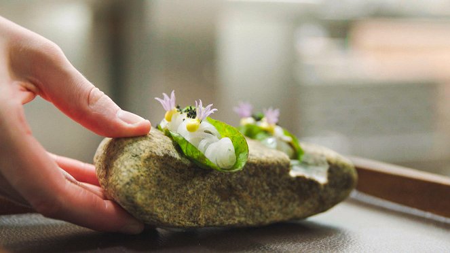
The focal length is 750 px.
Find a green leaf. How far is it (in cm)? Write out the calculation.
Pixel: (224, 133)
Endpoints: (165, 132), (248, 149)
Size in pixels = √((248 - 165)² + (149 - 132)²) = 85 px
Real size ≈ 5.0 cm
Distance = focal length · real size / size in pixels = 750 · 5.0 / 85 = 44.1 cm
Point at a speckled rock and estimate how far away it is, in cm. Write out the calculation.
Pixel: (214, 190)
Endpoints: (98, 178), (349, 192)
Size in pixels = √((349 - 98)² + (192 - 178)²) = 251 px
Real size ≈ 15.1 cm
Distance = focal length · real size / size in pixels = 750 · 15.1 / 251 = 45.1 cm
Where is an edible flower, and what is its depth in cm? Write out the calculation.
Pixel: (199, 115)
Endpoints: (188, 130), (210, 103)
Size in pixels = √((210 - 188)² + (130 - 103)²) = 35 px
Real size ≈ 2.1 cm
Distance = focal length · real size / size in pixels = 750 · 2.1 / 35 = 45.0 cm
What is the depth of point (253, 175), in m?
0.466
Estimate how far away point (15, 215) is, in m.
0.489
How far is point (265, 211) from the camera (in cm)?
47.1
